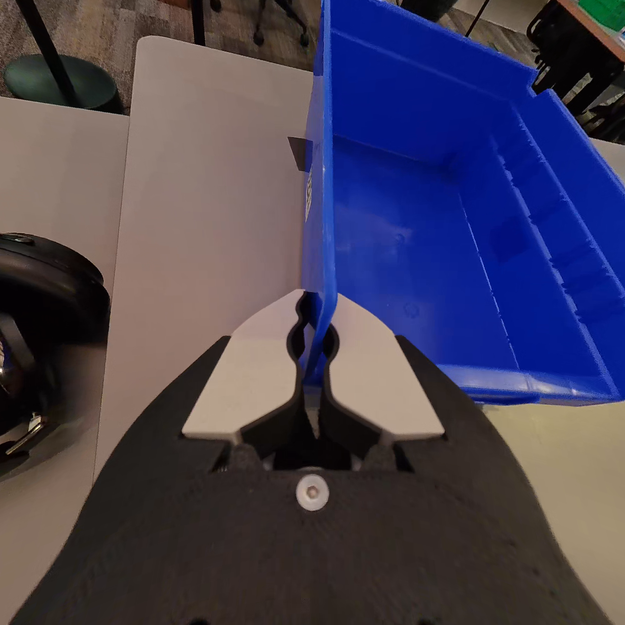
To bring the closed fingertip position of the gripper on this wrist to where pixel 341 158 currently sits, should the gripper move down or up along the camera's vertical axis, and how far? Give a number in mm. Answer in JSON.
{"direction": "up", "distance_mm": 148}

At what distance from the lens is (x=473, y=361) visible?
0.21 m

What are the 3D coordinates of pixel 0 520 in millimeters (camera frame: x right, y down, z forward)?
(-200, 134, 169)

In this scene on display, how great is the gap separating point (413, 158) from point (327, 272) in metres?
0.28

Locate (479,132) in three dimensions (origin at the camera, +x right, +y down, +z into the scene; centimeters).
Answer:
(17.4, -18.8, 27.3)

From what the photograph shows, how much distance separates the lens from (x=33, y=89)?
1.04 metres

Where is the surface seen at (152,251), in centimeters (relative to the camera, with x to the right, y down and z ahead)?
(-11.1, -4.2, 18.2)

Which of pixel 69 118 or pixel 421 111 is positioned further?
pixel 69 118

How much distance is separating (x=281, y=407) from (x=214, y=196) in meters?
0.20

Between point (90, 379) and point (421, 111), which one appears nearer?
point (90, 379)

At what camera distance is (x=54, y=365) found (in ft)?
0.69

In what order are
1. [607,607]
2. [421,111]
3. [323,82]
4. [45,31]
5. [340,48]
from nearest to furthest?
1. [323,82]
2. [607,607]
3. [340,48]
4. [421,111]
5. [45,31]

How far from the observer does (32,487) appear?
0.18 metres

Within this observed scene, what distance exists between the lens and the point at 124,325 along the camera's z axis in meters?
0.16

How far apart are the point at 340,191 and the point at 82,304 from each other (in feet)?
0.75

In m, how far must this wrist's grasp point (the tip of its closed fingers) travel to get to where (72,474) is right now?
0.22

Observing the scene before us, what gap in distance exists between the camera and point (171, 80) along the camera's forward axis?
25.9cm

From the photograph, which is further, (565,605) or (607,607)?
(607,607)

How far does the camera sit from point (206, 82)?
0.27m

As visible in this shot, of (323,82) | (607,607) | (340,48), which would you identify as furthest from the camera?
(340,48)

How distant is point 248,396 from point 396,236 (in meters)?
0.22

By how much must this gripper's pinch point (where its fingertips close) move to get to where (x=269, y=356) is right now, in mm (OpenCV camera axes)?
(-15, 25, -58)

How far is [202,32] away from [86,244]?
1.66 m

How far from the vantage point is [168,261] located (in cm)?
18.2

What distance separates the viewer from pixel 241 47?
1.70m

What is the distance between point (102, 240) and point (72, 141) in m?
0.14

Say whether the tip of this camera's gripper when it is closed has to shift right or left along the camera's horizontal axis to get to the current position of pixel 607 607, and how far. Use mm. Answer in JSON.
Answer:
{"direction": "right", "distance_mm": 185}
